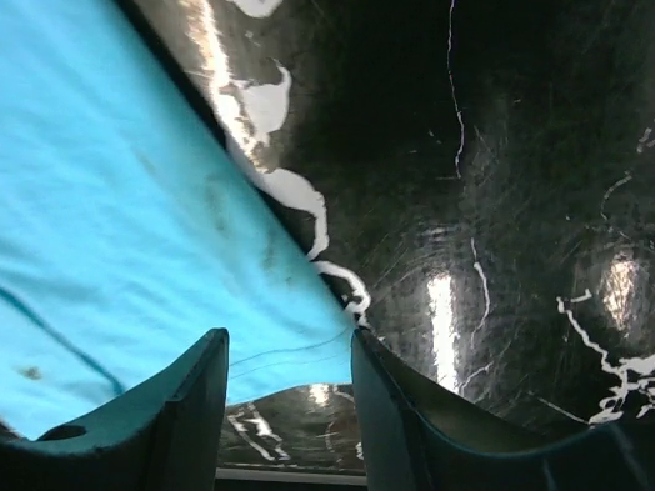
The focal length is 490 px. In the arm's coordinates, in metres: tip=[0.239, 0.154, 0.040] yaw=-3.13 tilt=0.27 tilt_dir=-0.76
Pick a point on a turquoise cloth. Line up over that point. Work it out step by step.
Turquoise cloth: at (76, 229)
Spot straight below the gripper: (304, 284)
Offset right in the image ~ -0.082 m
Offset up in the image ~ 0.014 m
Image right, in the arm's axes = (cos(yaw), sin(yaw)) = (cos(-3.13), sin(-3.13)) = (-1.000, -0.012)
Image up, in the arm's axes = (-sin(yaw), cos(yaw)) = (0.012, -1.000)
Move = offset right * image right + offset up * image up = -0.082 * (-1.000, -0.012) + 0.014 * (0.012, -1.000) = (0.082, -0.013) m
Target = tip + move = (0.239, 0.154) + (0.082, -0.013) = (0.321, 0.141) m
Length of the move = sqrt(0.082**2 + (-0.013)**2) = 0.083 m
Lined up before moving (within 0.02 m)? 0.083 >= 0.02, so no
